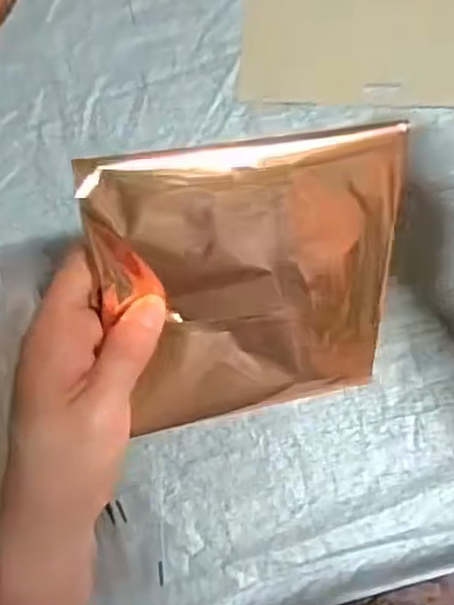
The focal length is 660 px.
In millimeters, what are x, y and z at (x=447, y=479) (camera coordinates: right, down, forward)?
(136, 110, 403)

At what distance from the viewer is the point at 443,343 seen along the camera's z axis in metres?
0.43

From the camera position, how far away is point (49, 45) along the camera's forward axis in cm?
49.3

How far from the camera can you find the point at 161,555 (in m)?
0.41

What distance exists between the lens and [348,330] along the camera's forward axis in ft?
1.11

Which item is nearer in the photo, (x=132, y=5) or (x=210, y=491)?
(x=210, y=491)

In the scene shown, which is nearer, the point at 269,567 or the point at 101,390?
the point at 101,390

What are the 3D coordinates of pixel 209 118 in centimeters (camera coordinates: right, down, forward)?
(-1.2, -12.5, 46.9)

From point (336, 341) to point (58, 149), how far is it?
0.838ft

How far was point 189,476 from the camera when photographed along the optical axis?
41.6 cm

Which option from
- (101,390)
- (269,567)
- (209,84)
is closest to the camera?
(101,390)

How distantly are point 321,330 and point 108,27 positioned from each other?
29.6 centimetres

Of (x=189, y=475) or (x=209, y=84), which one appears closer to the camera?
(x=189, y=475)

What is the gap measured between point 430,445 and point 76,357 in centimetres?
23.6

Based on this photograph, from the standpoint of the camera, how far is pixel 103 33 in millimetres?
493

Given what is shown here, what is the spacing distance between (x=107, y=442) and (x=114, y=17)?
335 millimetres

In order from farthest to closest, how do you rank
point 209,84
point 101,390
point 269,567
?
point 209,84
point 269,567
point 101,390

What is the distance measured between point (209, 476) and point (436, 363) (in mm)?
163

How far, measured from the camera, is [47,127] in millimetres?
479

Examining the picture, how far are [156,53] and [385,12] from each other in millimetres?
164

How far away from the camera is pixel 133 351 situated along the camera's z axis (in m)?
0.29

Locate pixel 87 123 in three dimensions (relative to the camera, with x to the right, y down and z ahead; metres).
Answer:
(-0.098, -0.125, 0.479)

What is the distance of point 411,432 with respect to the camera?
16.26 inches
